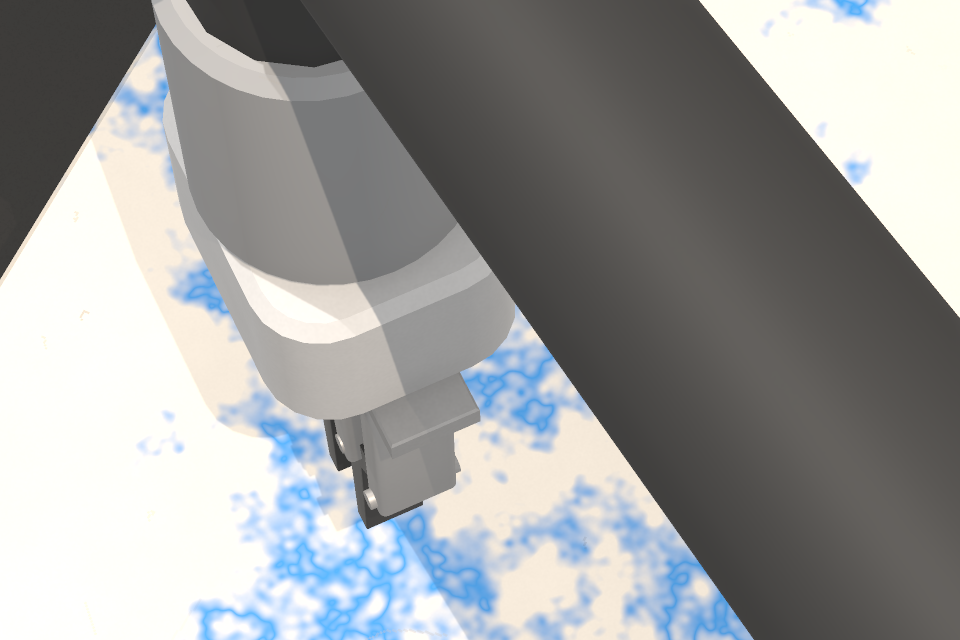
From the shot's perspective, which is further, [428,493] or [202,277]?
[202,277]

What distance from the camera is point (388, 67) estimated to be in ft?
1.806

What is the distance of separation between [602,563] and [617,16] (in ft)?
1.481

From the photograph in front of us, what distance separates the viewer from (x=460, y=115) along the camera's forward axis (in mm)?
536

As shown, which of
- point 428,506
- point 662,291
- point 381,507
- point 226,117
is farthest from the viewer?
point 428,506

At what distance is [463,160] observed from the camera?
1.755 feet

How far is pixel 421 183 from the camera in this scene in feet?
2.329

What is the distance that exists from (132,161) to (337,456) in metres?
0.184

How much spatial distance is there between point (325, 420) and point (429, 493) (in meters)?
0.049

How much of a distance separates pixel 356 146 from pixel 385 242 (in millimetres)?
39

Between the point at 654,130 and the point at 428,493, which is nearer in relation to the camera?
the point at 654,130

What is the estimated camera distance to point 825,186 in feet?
1.682

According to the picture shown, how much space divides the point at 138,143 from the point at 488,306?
301mm

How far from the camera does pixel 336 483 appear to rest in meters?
0.983

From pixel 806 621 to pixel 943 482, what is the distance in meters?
0.024

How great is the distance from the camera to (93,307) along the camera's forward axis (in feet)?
3.309

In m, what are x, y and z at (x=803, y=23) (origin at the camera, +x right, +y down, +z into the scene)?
(0.089, -0.081, 1.043)

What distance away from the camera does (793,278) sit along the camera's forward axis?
1.625ft

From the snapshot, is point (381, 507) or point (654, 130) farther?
point (381, 507)

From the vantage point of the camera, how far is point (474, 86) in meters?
0.534

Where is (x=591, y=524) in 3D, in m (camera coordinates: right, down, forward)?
(0.029, 0.052, 0.975)

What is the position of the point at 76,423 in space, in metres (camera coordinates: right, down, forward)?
(-0.105, 0.027, 0.993)

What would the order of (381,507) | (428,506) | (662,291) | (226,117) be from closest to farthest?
(662,291) < (226,117) < (381,507) < (428,506)
